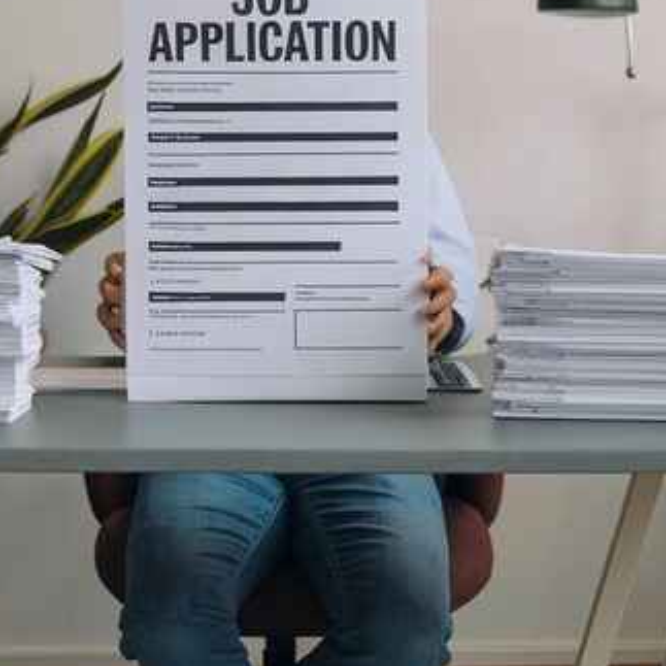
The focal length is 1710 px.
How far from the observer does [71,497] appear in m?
3.24

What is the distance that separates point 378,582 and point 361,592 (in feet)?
0.10

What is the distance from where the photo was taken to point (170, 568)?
199 centimetres

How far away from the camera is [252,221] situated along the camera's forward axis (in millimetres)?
1809

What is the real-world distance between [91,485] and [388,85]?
86 cm

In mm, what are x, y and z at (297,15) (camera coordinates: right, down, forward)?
(-37, -337, 1798)

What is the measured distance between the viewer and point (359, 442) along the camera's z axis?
1.63 metres

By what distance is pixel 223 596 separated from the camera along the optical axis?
6.62 feet

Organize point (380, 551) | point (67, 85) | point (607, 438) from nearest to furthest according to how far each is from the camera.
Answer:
point (607, 438)
point (380, 551)
point (67, 85)

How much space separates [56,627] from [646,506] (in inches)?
58.5

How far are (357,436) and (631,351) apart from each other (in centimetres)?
31

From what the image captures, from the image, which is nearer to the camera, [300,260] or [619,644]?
[300,260]

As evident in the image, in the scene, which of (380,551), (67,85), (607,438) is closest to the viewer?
(607,438)

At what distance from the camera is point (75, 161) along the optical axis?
115 inches

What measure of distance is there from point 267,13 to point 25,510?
1660 millimetres

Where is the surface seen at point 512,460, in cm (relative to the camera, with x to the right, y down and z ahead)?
(17, 12, 160)

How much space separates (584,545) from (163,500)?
1.42 metres

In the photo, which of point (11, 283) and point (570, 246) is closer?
point (11, 283)

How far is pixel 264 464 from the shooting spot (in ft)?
5.22

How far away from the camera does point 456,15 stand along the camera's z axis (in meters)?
3.16

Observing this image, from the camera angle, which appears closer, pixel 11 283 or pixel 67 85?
pixel 11 283

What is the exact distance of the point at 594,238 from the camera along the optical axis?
322 cm

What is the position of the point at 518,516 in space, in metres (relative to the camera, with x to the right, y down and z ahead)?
(0.35, 0.34, 3.27)
